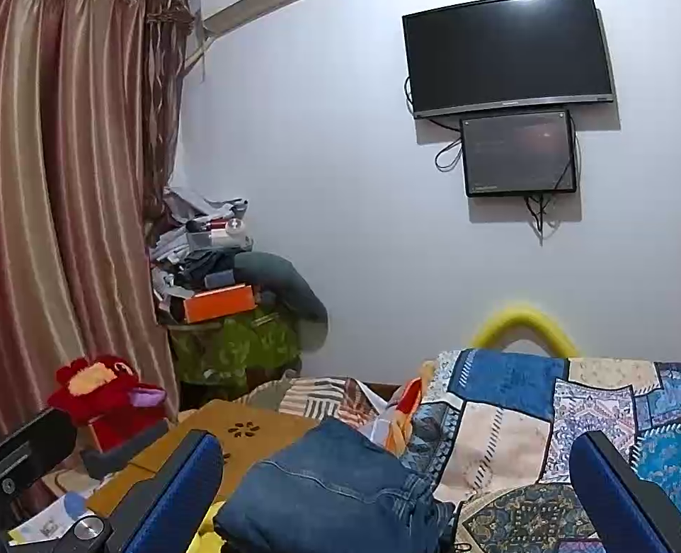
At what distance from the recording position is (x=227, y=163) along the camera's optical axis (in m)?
2.05

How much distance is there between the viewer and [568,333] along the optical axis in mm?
1406

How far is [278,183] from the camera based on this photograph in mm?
1917

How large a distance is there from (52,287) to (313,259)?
111.1 centimetres

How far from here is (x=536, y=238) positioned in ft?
4.64

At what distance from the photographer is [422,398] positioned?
0.76 metres

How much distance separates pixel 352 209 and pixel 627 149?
1.07m

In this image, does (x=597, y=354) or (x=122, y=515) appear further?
(x=597, y=354)

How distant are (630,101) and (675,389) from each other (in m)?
1.02

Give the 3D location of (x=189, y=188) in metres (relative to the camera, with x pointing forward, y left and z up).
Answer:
(2.177, 0.798, 0.468)

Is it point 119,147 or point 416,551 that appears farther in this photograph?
point 119,147

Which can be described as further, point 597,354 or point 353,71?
point 353,71

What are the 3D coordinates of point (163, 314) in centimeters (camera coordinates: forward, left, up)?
(171.5, 74.3, -14.5)

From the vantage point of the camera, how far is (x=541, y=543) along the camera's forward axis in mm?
417

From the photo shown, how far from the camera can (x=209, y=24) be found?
1.89m

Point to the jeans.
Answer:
(335,508)

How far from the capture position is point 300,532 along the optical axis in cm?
38.2

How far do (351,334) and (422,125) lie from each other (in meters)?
0.91
